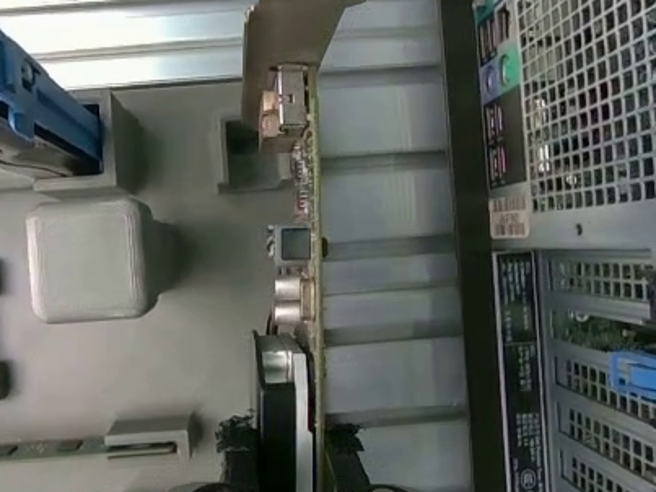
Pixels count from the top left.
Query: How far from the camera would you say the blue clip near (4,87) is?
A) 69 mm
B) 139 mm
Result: B) 139 mm
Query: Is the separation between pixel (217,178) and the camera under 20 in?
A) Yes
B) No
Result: A) Yes
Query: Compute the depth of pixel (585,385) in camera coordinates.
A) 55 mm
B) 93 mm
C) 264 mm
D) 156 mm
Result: C) 264 mm
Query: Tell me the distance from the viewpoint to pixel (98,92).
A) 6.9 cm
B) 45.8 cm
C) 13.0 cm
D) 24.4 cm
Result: D) 24.4 cm
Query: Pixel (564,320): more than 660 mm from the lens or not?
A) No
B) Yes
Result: A) No
